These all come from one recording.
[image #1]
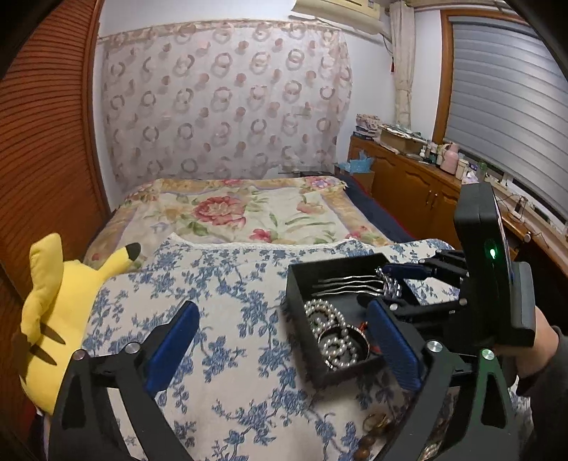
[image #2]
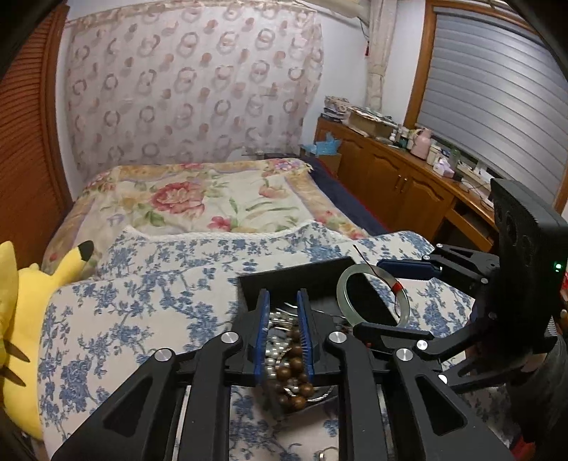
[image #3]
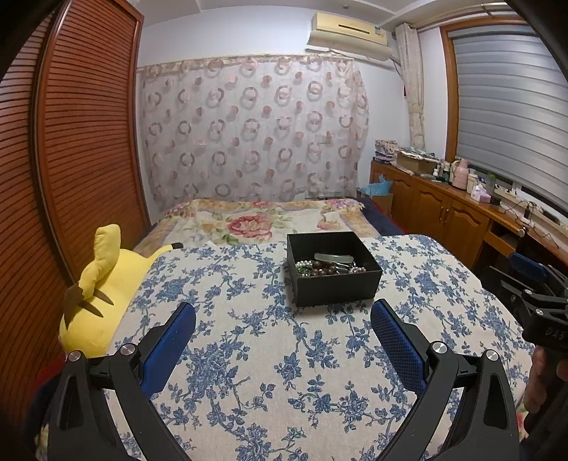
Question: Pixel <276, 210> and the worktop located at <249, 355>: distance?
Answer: 121.2cm

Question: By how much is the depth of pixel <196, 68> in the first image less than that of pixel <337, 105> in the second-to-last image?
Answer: 50.2cm

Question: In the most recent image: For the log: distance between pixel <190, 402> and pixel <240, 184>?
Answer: 209.9cm

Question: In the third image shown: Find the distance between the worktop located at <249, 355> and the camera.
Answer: 23.7cm

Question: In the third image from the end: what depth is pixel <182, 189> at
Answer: 112.4cm

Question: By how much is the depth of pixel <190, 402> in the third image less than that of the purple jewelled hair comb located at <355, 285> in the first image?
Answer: 10.3cm

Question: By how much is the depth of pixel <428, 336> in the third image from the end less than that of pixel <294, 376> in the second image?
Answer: 3.9cm

